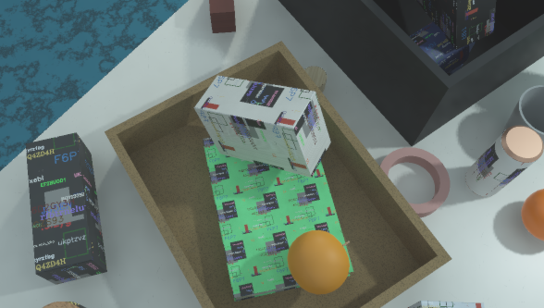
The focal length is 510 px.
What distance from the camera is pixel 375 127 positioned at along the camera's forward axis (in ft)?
2.69

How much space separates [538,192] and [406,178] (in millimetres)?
178

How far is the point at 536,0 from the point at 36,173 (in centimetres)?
79.9

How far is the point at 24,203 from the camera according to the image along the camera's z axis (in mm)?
751

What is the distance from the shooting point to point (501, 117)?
0.83 metres

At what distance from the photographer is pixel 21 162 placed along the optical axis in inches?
30.65

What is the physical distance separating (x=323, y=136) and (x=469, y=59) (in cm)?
35.2

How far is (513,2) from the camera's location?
2.829ft

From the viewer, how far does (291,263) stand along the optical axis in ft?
2.08

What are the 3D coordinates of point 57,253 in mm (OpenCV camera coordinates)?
(-275, 128, 648)

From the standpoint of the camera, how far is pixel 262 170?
74.7cm

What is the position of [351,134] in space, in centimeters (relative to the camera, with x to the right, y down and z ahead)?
(11.2, -2.7, 72.8)

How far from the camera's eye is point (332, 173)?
780mm

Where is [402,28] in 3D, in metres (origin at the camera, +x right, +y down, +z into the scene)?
(0.227, -0.218, 0.899)

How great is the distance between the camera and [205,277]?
2.328 ft
